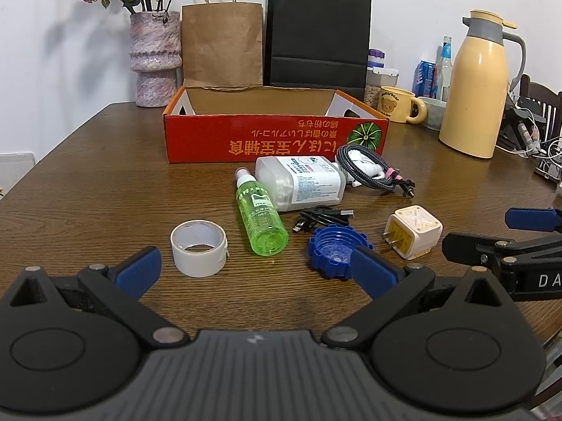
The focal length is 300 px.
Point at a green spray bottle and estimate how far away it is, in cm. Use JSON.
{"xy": [268, 235], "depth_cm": 23.7}
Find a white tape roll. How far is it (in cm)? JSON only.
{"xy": [197, 264], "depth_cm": 21.4}
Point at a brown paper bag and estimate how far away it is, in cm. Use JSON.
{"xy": [221, 36], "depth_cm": 67.6}
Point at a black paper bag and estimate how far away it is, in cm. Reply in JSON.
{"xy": [318, 27], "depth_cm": 64.4}
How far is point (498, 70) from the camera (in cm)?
41.6
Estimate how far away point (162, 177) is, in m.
0.366
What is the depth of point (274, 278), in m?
0.224
